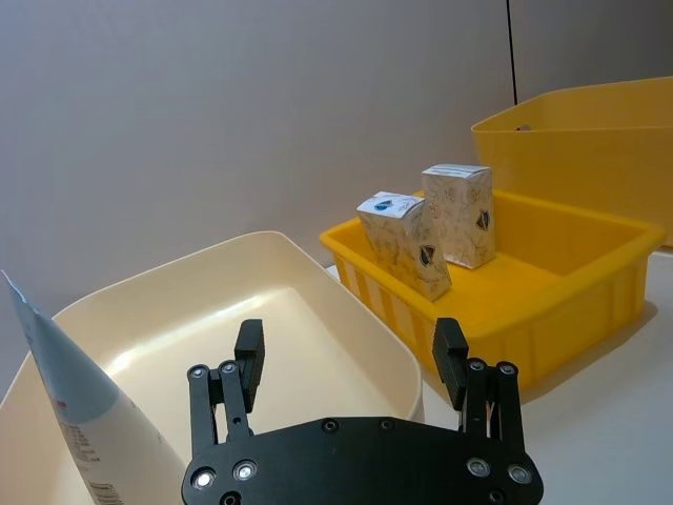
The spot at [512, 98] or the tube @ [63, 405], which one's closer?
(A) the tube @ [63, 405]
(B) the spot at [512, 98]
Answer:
A
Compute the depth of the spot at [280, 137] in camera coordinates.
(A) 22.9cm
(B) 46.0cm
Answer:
B
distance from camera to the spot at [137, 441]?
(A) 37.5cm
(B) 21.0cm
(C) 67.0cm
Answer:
B
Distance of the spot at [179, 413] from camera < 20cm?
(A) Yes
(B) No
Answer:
B
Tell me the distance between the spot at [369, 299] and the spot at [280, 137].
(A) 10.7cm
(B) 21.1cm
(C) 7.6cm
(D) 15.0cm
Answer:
B
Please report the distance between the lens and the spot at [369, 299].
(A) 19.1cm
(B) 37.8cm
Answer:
B
